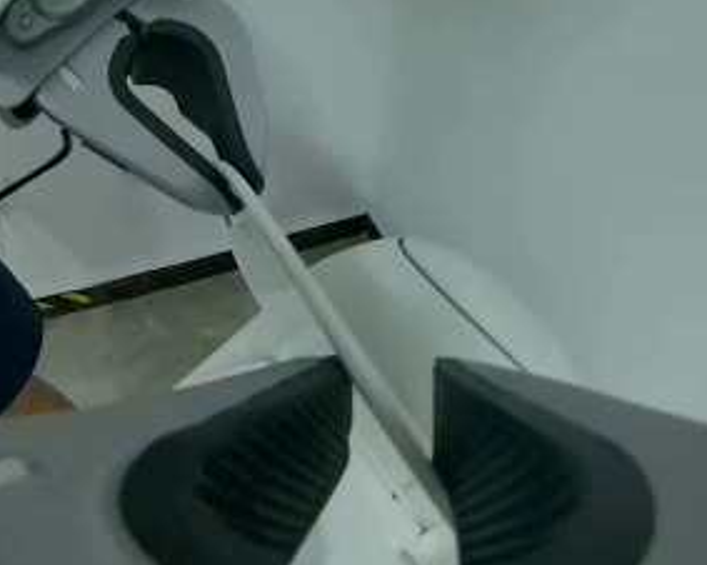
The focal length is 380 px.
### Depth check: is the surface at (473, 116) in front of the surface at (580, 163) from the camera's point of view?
No

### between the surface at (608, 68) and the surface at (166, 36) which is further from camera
surface at (608, 68)

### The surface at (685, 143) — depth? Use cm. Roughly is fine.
30

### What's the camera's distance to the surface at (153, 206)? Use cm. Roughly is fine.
85

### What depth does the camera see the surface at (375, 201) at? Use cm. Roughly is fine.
105

